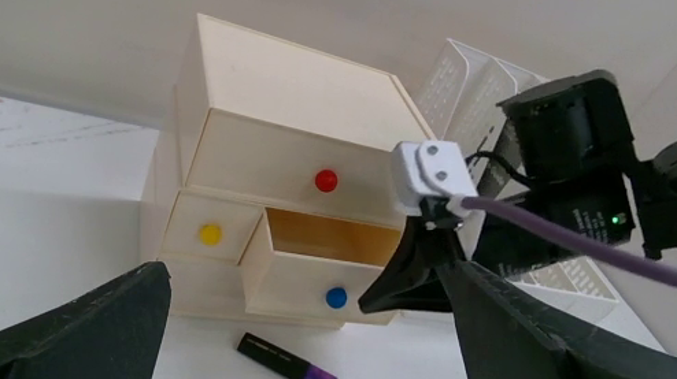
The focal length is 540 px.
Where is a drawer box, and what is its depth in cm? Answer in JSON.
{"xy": [211, 227], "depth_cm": 46.0}
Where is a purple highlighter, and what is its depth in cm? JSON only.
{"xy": [258, 349], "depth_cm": 52.8}
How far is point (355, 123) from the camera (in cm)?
46.4
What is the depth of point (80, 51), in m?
0.683
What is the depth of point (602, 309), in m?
0.766
